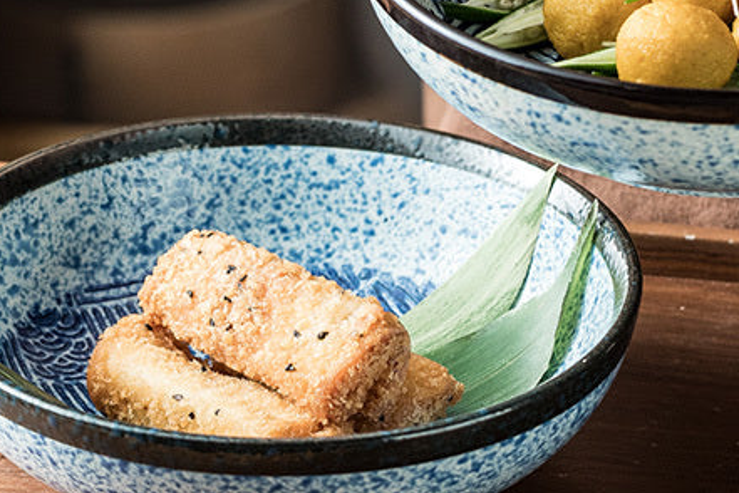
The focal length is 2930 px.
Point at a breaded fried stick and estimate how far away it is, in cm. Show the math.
Pixel: (277, 326)
Edges: (153, 269), (401, 379)
Size in pixels = sqrt((401 - 153)**2 + (379 - 269)**2) = 271 px
True size ~ 7.7 cm
Distance from the camera = focal length * true size / size in pixels = 2930 * 7.7 / 271 = 83.3 cm
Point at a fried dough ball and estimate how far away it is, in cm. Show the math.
Pixel: (676, 46)
Edges: (619, 37), (734, 52)
Size in pixels = sqrt((734 - 619)**2 + (52 - 37)**2) = 116 px
True size ~ 3.4 cm
Distance from the camera = focal length * true size / size in pixels = 2930 * 3.4 / 116 = 85.9 cm
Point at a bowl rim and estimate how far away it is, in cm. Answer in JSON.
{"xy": [684, 96], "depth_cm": 77.0}
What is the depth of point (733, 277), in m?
0.933
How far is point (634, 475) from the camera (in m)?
0.836
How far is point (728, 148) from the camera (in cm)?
77.9
